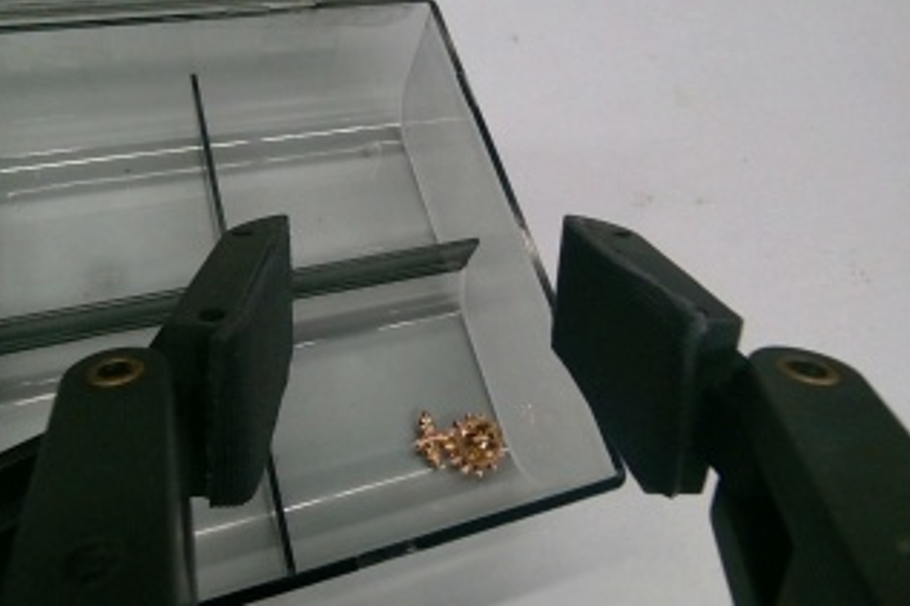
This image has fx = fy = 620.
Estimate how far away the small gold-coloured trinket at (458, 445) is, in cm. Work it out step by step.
Physical size ≈ 2.2 cm
Edge pixels: (417, 445), (503, 445)
Apparent size = 503 − 417 = 86 px
Depth = focal length × physical size ÷ apparent size = 620 × 2.2 ÷ 86 = 15.9 cm
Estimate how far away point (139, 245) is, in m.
0.161
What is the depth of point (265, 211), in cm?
17.0
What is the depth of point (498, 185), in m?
0.139
